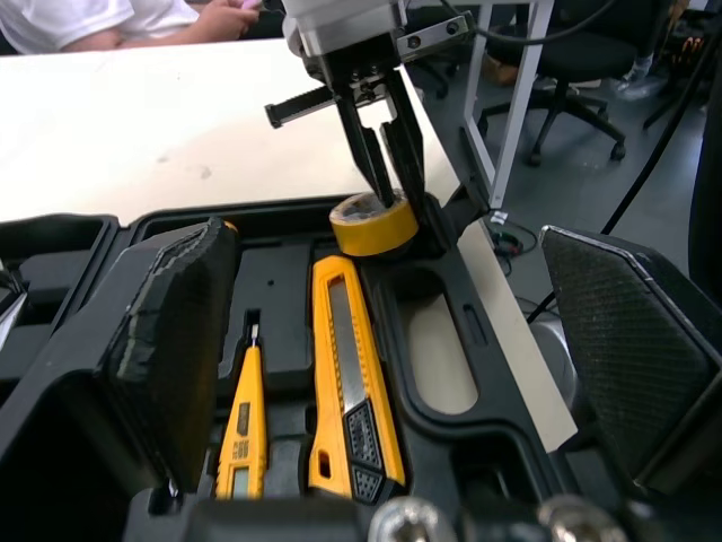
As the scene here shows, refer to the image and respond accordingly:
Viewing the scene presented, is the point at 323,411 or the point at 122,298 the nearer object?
the point at 122,298

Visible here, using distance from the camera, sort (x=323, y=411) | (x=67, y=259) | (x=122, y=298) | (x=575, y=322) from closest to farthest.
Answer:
(x=122, y=298) < (x=575, y=322) < (x=323, y=411) < (x=67, y=259)

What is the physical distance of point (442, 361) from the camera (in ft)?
0.714

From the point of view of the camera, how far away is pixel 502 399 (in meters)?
0.180

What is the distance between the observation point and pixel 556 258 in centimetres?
9.5

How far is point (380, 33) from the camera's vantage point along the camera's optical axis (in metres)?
0.190

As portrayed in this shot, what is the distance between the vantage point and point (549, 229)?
0.099 m

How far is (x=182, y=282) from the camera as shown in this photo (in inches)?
2.58

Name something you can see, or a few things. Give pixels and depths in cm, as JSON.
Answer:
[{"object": "yellow tape roll", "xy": [377, 223], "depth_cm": 22.9}]

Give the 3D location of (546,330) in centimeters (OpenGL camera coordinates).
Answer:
(10.0, -3.2, -23.8)

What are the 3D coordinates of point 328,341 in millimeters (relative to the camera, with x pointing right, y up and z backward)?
(-15, -33, -205)

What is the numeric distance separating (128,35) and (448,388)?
1.000 meters

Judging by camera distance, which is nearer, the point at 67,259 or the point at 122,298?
the point at 122,298

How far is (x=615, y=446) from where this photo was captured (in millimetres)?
74

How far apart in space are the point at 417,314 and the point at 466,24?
151mm

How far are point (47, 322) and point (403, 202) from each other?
0.199 m

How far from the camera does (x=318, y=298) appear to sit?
22.7cm
